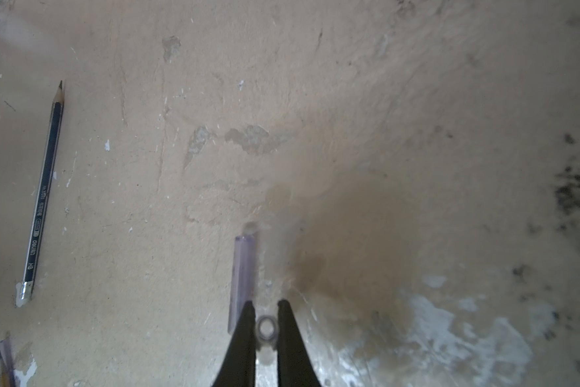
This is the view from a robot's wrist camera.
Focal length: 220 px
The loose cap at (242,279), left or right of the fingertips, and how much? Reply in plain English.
For the fingers to line up with the loose cap at (242,279), the hand should shift 0.012 m left.
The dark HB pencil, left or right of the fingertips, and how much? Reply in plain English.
For the fingers to line up with the dark HB pencil, the hand should shift 0.200 m left.
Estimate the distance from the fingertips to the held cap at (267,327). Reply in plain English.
The gap from the gripper tips to the held cap at (267,327) is around 0.027 m.
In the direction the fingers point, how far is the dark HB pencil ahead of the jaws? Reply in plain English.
Along the gripper's pointing direction, the dark HB pencil lies ahead of the fingertips by 0.108 m.
